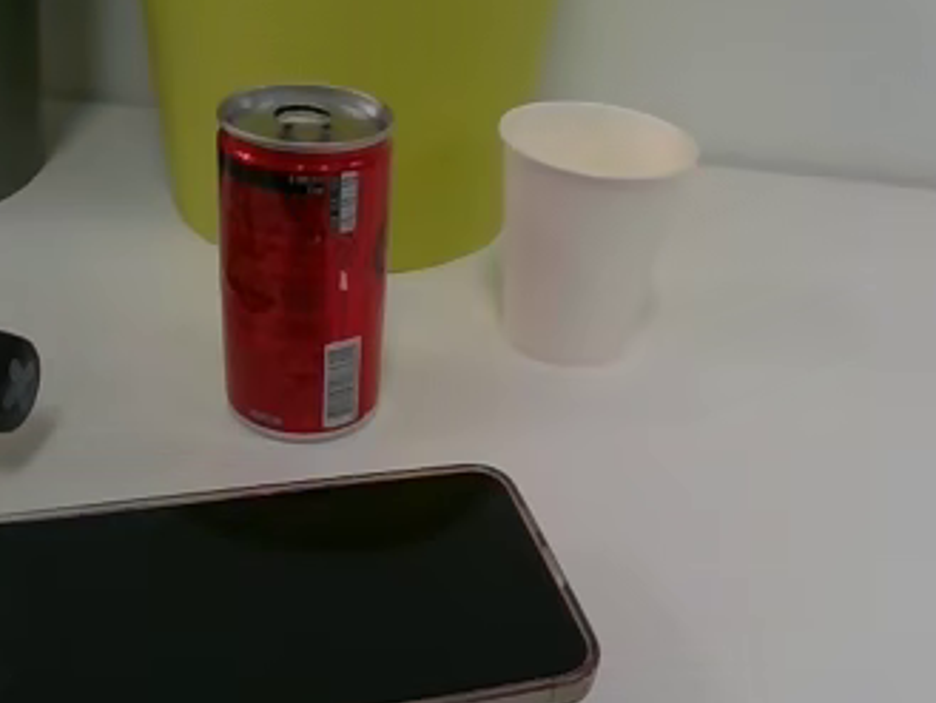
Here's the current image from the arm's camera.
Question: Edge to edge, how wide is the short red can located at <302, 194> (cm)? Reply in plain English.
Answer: The width of the short red can located at <302, 194> is 5.0 cm.

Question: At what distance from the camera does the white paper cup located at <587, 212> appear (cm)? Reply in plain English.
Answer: Looking through the camera, the white paper cup located at <587, 212> is about 38.3 cm away.

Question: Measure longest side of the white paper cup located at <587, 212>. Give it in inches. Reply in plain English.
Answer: The length of the white paper cup located at <587, 212> is about 3.9 in.

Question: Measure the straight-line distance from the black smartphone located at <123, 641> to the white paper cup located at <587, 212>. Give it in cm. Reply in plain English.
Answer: Measured point to point, the black smartphone located at <123, 641> and the white paper cup located at <587, 212> are 21.7 cm apart.

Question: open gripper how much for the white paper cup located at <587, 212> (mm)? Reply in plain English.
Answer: A grasp on the white paper cup located at <587, 212> requires a jaw opening of about 56 mm.

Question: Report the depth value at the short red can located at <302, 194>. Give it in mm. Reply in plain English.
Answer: From where the picture was taken, the short red can located at <302, 194> is about 320 mm away.

